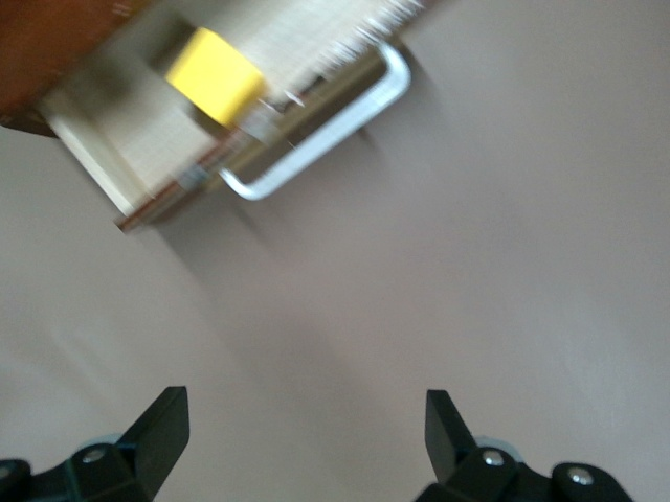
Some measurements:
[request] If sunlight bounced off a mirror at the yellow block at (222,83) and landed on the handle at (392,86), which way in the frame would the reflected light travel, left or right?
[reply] right
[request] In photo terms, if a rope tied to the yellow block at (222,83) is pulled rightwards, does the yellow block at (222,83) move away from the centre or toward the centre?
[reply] toward the centre
